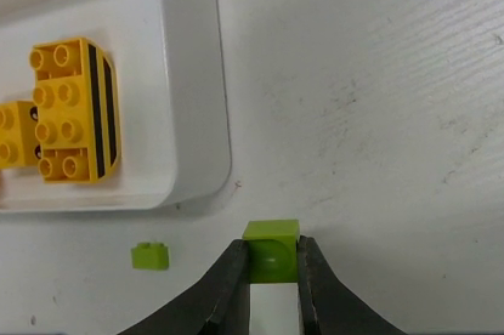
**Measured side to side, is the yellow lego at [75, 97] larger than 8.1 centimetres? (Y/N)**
N

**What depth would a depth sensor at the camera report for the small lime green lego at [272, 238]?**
about 13.9 centimetres

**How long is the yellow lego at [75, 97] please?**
about 6.2 centimetres

